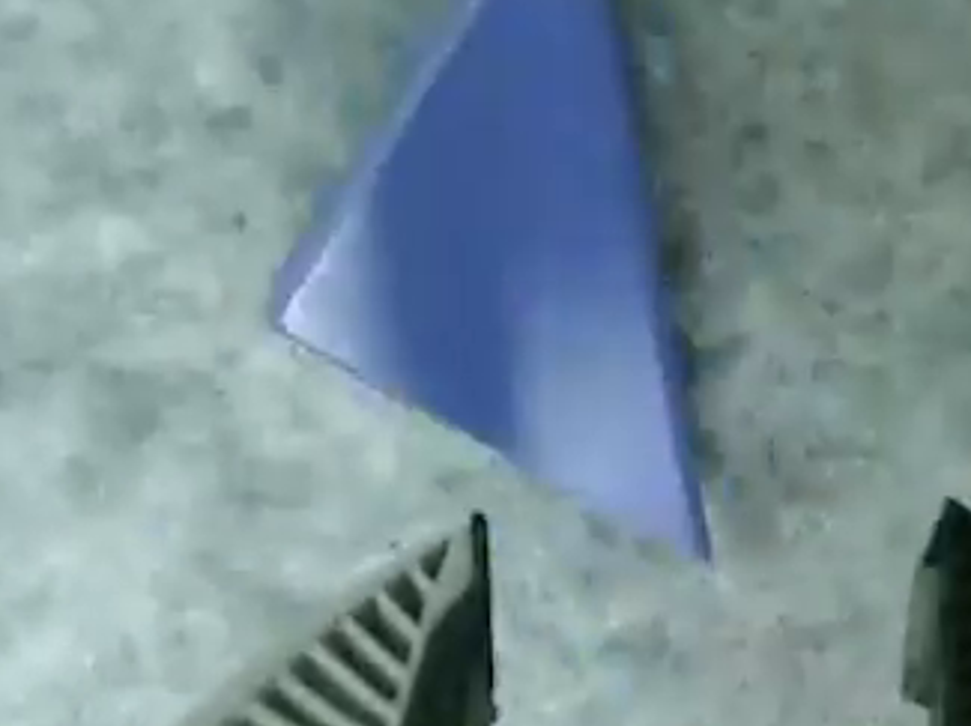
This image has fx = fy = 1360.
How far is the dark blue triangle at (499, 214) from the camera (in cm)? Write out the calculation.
Physical size ≈ 3.0 cm
Endpoints: (297, 249), (648, 190)
Apparent size = √((648 − 297)² + (249 − 190)²) = 356 px
Distance = focal length × physical size / apparent size = 1360 × 3.0 / 356 = 11.5 cm
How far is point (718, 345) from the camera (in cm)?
12.0
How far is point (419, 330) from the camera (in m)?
0.114
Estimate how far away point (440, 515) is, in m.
0.134
